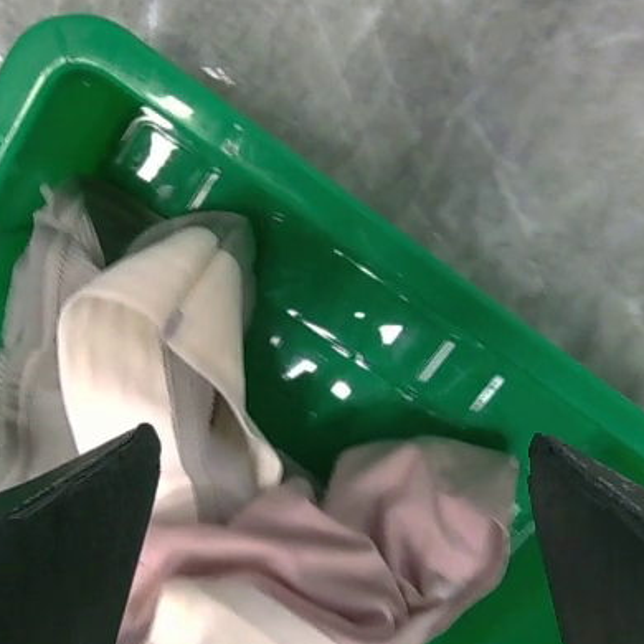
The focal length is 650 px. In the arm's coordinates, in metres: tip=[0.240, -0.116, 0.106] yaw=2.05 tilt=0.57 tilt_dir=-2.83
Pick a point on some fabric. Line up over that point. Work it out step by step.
Fabric: at (294, 613)
Where the gripper would land: (327, 337)
Offset right in the picture ≈ -0.013 m
Offset up in the picture ≈ -0.059 m
Picture right, in the arm's axes = (cos(yaw), sin(yaw)) = (cos(2.05), sin(2.05)) = (-0.461, 0.887)
Picture up, in the arm's axes = (-sin(yaw), cos(yaw)) = (-0.887, -0.461)
Move = offset right × picture right + offset up × picture up = -0.013 × (-0.461, 0.887) + (-0.059) × (-0.887, -0.461) = (0.058, 0.016) m
New position = tip + move = (0.240, -0.116) + (0.058, 0.016) = (0.298, -0.100) m
Length of the move = √(0.058² + 0.016²) = 0.060 m
Lined up before the move (within 0.02 m)? 0.060 ≥ 0.02, so no
